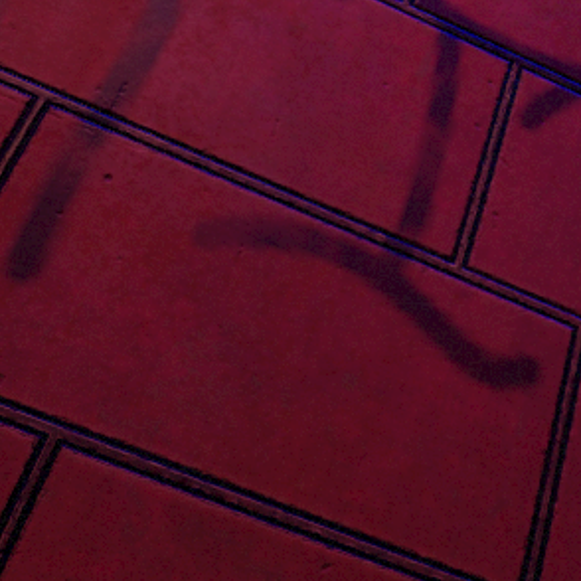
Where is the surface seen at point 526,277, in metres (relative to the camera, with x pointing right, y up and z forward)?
(0.42, 0.02, 1.14)

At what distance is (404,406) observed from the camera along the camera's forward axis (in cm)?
100

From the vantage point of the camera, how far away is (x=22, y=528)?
32.6 inches

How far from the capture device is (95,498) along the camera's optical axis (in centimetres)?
86

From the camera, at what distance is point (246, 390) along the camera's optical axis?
963 millimetres

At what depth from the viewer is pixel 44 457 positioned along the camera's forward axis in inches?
34.2

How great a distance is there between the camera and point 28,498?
0.84 metres

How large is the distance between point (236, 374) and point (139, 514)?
250mm

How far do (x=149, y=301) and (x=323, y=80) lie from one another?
536 millimetres

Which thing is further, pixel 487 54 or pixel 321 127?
pixel 487 54

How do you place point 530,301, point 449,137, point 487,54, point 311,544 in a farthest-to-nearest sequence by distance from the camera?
point 487,54 > point 449,137 > point 530,301 > point 311,544

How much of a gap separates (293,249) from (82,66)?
0.47 meters

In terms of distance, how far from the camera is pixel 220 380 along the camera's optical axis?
961 mm

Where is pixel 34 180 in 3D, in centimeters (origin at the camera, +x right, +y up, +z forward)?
(-40, 17, 103)

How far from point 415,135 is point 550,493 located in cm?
68

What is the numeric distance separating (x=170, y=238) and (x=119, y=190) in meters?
0.11

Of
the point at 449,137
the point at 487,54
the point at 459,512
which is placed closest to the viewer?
the point at 459,512

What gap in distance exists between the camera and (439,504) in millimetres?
952

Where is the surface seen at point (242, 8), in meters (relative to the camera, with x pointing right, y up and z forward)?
(-0.09, 0.51, 1.24)

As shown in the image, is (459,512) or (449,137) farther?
(449,137)

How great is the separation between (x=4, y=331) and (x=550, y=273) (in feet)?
3.02

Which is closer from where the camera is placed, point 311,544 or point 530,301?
point 311,544

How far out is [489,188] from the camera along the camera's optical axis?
120cm
